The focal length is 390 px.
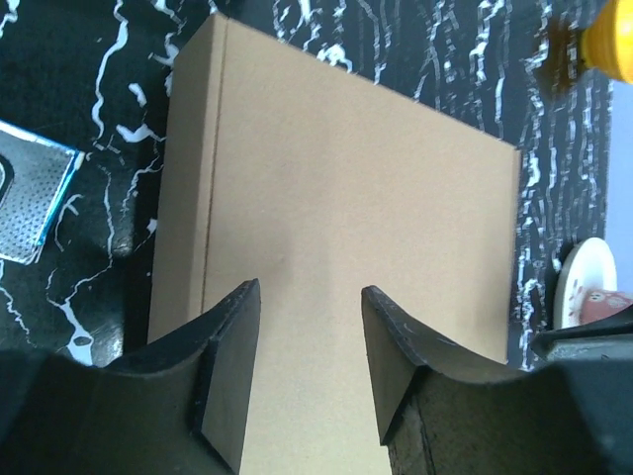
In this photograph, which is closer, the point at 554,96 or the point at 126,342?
the point at 126,342

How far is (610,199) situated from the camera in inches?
24.89

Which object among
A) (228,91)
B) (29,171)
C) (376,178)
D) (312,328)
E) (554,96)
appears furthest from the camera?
(554,96)

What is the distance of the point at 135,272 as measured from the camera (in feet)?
0.66

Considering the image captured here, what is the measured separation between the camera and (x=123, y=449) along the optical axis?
0.05 metres

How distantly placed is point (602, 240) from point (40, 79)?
686mm

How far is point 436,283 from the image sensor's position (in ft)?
0.83

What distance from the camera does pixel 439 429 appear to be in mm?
62

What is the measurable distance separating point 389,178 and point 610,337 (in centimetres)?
18.2

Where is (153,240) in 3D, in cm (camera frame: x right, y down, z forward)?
(-8.7, 0.0, 20.5)

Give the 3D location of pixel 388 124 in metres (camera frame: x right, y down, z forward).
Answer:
(0.040, -0.067, 0.220)

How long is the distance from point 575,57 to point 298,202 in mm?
548

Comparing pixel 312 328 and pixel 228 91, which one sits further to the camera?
pixel 312 328

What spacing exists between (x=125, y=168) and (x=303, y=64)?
4.07 inches

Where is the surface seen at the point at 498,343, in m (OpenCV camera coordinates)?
(0.143, 0.081, 0.303)

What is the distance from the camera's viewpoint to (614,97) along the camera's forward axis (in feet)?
2.05

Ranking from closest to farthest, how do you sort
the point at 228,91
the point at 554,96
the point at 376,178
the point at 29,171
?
the point at 29,171 < the point at 228,91 < the point at 376,178 < the point at 554,96

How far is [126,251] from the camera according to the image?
197mm

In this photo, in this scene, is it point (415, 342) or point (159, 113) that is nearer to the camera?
point (415, 342)

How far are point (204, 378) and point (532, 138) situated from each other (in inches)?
19.57

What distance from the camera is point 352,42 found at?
283 mm

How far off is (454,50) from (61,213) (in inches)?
13.70

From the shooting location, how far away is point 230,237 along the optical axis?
16.7 centimetres
